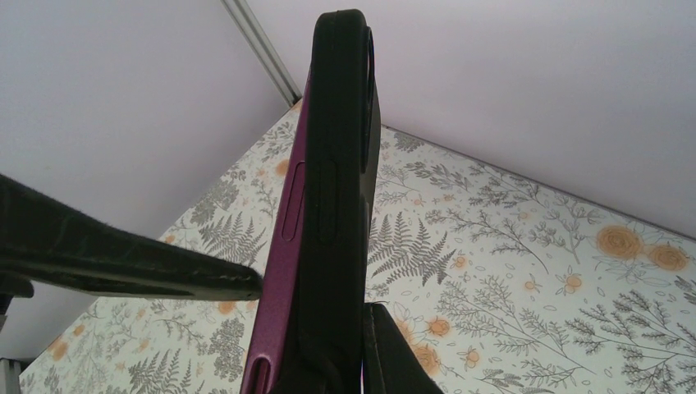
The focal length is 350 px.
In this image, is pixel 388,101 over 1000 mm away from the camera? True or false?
false

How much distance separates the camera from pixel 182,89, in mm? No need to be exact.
roughly 635 mm

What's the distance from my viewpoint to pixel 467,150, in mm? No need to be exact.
roughly 509 mm

